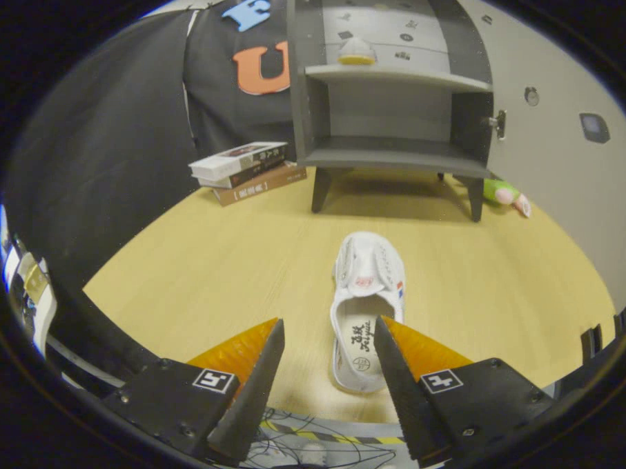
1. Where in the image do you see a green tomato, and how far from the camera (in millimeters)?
green tomato not found
